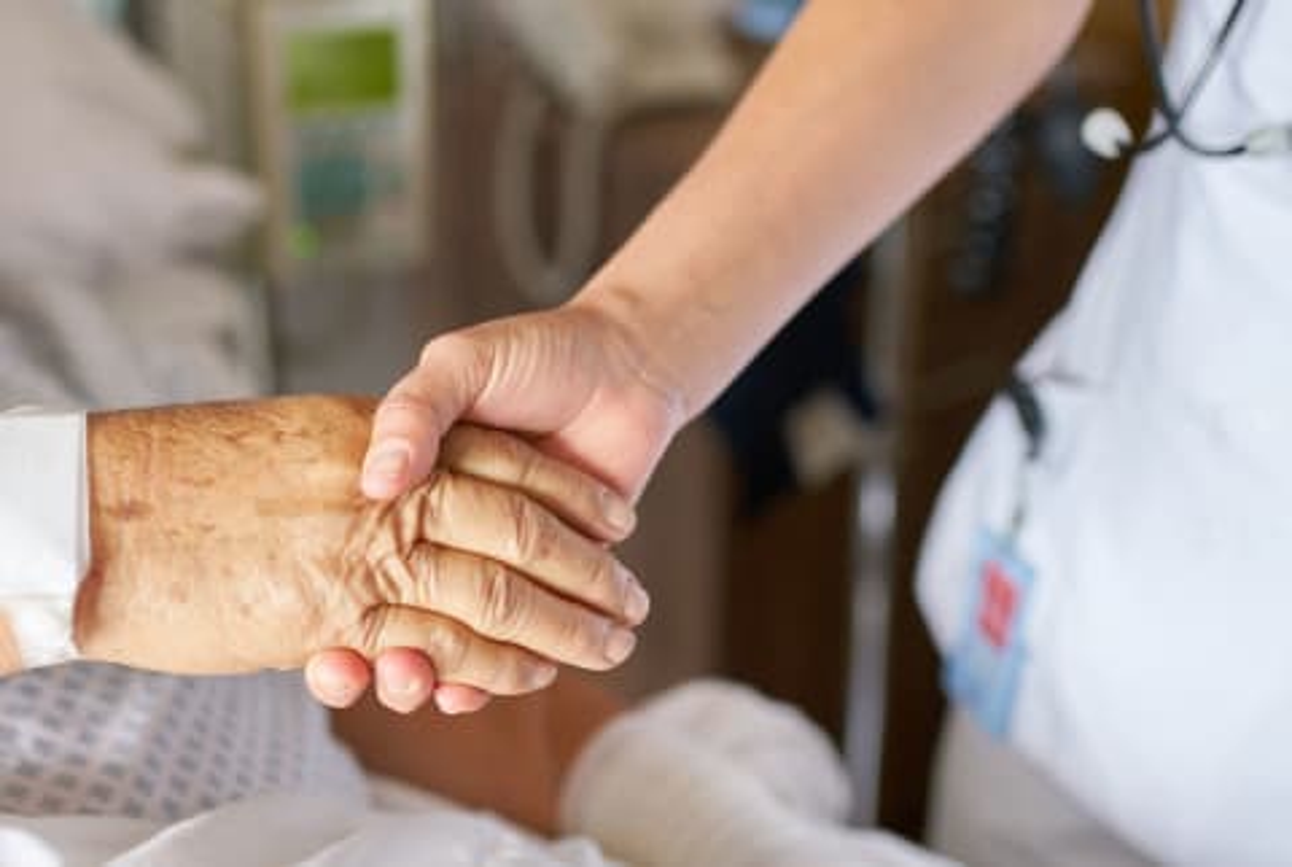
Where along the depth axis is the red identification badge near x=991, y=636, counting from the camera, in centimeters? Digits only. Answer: 120.2
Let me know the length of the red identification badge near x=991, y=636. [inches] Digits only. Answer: 3.3
